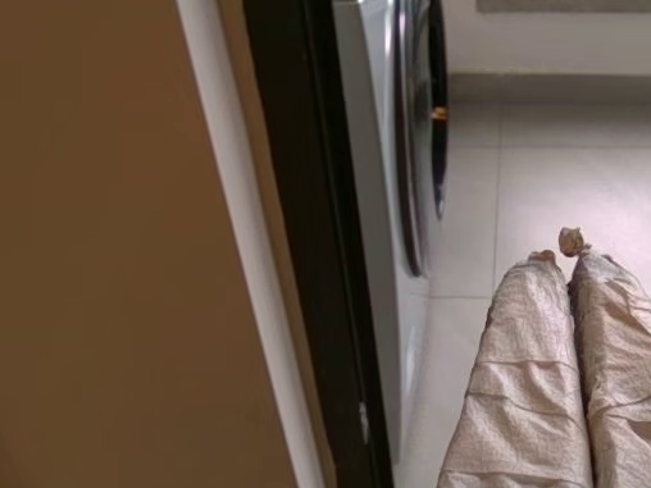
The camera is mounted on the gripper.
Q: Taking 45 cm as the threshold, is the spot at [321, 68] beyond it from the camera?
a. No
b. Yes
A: b
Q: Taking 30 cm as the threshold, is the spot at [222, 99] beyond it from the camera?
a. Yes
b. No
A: a
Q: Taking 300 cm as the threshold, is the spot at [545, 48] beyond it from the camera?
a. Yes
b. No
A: b
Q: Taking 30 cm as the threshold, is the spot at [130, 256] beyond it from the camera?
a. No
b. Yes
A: b
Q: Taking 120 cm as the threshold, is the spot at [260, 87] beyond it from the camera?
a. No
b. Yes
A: a
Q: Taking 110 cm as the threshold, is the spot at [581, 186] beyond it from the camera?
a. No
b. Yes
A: b
